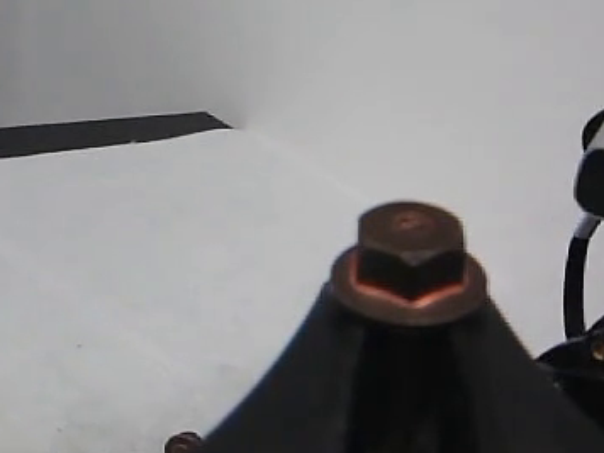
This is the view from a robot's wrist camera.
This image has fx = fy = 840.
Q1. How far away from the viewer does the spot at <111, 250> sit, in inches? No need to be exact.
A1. 25

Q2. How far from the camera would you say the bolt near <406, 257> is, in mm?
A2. 105

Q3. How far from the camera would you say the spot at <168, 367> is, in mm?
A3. 528

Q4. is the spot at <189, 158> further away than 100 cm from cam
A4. Nope

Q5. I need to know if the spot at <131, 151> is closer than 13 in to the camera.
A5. Nope

